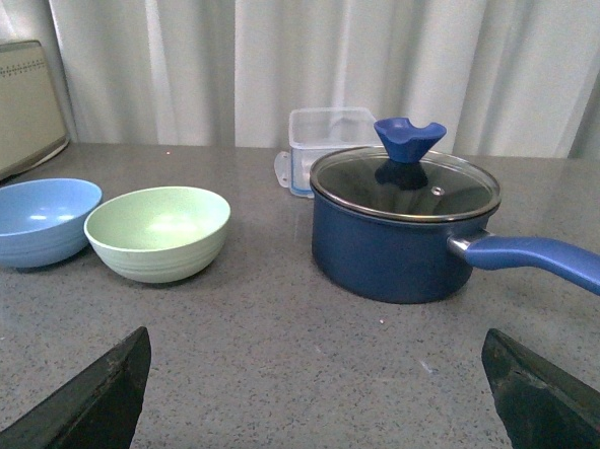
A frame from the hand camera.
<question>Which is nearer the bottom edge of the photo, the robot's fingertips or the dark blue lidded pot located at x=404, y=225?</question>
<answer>The robot's fingertips are closer to the bottom edge than the dark blue lidded pot located at x=404, y=225.</answer>
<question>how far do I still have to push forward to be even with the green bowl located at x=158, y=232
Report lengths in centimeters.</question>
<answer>About 30.9 cm.</answer>
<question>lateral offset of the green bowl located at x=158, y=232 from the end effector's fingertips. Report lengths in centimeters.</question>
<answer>Probably 13.5 cm to the left.</answer>
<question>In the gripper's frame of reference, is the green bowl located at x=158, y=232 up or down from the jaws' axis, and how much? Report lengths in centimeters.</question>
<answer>In the gripper's own frame, the vertical correction needed to align with the green bowl located at x=158, y=232 is 13.4 cm down.</answer>
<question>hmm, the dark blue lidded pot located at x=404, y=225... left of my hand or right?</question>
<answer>The dark blue lidded pot located at x=404, y=225? right.</answer>
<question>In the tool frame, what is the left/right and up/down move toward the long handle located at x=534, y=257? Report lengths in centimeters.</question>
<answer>The in-plane displacement from the gripper axis to the long handle located at x=534, y=257 amounts to 16.0 cm to the right and 6.7 cm down.</answer>
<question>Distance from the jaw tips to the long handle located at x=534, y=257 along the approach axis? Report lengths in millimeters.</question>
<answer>Close to 148 mm.</answer>
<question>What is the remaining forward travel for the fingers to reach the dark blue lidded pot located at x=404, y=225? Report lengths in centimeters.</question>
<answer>Roughly 19.9 cm.</answer>
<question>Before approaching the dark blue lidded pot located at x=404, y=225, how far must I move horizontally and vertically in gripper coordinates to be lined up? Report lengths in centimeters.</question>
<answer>Go 8.9 cm to the right and 6.9 cm down.</answer>
